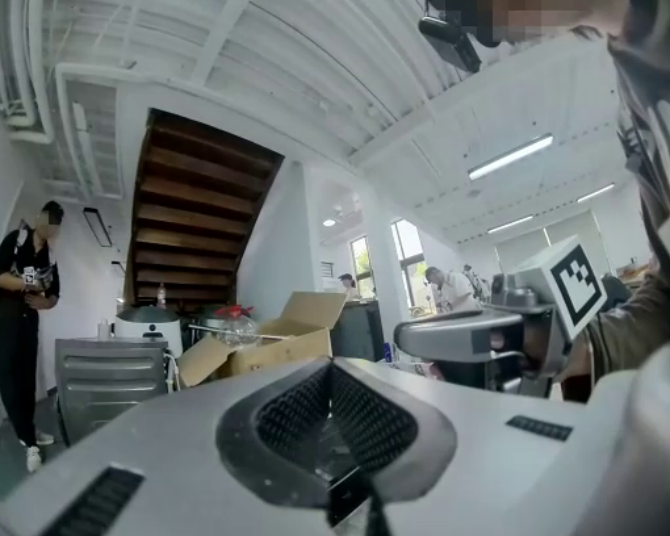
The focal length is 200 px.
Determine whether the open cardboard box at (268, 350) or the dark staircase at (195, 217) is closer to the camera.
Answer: open cardboard box
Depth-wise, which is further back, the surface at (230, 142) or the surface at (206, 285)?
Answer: surface at (206, 285)
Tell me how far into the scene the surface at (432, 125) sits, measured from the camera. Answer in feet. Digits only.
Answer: 5.0
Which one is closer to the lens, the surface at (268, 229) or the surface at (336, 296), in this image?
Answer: surface at (336, 296)
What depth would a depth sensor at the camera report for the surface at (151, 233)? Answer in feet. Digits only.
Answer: 5.1
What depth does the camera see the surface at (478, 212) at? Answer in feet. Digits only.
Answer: 12.6
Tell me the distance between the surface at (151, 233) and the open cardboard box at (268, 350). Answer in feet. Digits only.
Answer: 6.1
